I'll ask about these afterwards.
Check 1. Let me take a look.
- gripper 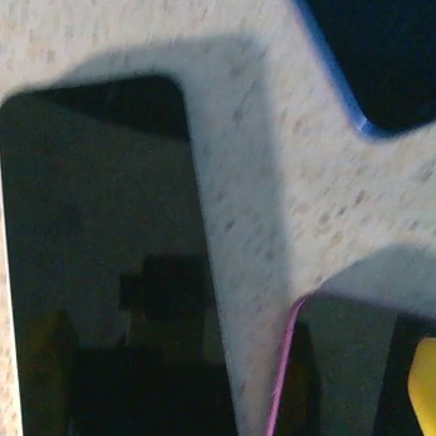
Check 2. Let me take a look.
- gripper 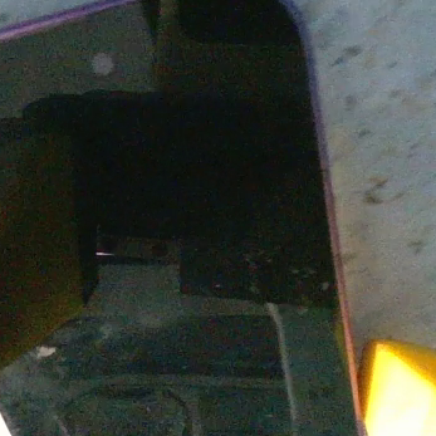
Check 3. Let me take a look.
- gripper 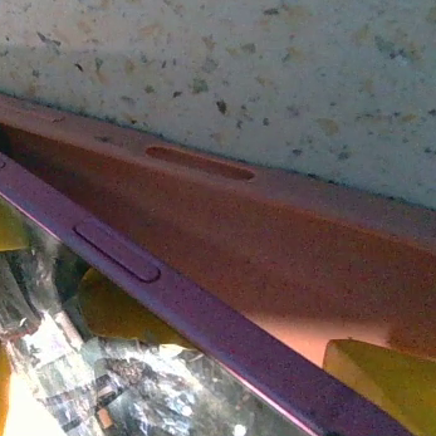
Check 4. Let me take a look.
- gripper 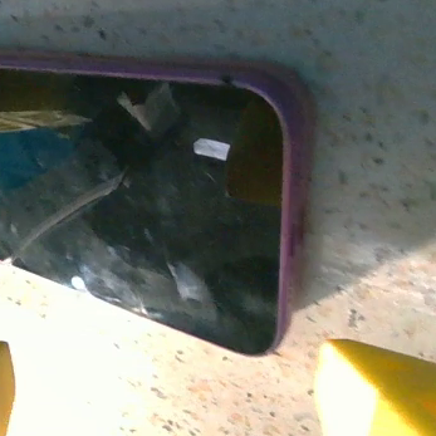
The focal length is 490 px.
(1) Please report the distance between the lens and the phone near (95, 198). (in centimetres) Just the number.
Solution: 14.2
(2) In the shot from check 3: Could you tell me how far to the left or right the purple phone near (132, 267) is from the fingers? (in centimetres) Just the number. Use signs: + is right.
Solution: -0.5
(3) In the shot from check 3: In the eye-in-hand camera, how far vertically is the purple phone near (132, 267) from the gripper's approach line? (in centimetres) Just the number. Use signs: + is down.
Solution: -2.6
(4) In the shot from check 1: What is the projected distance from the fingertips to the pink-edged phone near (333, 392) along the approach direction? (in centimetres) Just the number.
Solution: 4.4
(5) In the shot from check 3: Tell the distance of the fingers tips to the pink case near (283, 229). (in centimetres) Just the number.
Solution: 3.4
